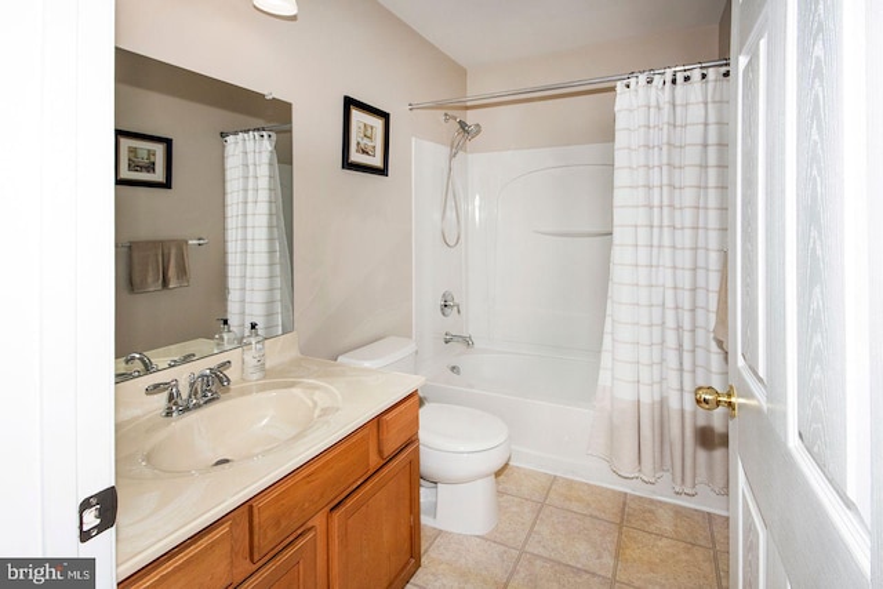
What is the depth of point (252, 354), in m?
1.68
